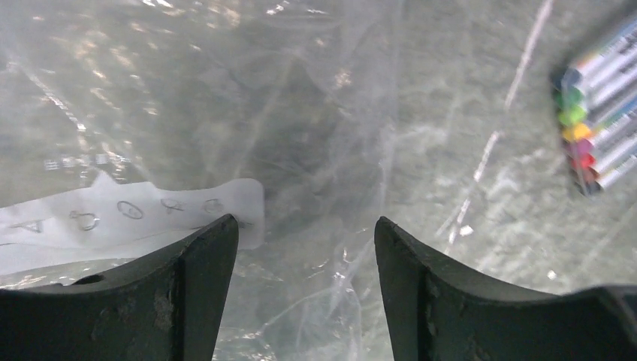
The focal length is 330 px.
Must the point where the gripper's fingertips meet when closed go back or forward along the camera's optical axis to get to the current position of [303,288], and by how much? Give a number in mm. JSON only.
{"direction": "forward", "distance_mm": 29}

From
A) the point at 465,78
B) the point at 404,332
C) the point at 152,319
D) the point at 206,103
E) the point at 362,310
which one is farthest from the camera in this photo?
the point at 362,310

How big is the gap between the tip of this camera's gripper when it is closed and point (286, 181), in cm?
2.0

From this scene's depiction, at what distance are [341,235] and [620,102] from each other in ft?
0.592

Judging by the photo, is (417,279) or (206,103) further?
(206,103)

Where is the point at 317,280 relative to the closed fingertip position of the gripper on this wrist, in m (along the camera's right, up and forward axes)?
(0.006, -0.037, 0.030)

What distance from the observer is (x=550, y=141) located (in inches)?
7.79

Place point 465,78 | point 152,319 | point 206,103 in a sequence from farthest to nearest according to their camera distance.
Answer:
point 465,78
point 206,103
point 152,319

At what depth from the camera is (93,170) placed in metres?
0.125

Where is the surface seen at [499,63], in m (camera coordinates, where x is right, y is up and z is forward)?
(0.093, 0.061, 0.165)

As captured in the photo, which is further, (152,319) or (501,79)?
(501,79)

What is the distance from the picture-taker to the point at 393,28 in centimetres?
14.2

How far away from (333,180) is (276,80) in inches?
2.14

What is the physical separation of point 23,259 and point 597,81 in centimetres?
28.7

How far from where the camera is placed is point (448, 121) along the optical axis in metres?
0.168

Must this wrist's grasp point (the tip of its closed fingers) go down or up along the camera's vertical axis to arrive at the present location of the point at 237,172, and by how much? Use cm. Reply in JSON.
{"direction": "up", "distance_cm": 2.2}

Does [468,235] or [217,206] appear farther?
[468,235]

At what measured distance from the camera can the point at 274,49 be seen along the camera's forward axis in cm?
13.0

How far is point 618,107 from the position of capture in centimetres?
18.8

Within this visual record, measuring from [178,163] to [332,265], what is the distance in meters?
0.096

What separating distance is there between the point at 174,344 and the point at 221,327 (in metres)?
0.093

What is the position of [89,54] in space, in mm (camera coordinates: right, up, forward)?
(-79, 44, 111)

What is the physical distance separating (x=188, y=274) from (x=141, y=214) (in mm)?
59

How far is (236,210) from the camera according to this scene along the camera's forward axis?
149 mm

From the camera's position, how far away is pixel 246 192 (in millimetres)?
148

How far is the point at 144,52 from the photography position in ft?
0.381

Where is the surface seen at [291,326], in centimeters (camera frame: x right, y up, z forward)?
(-1.5, -8.3, 18.6)
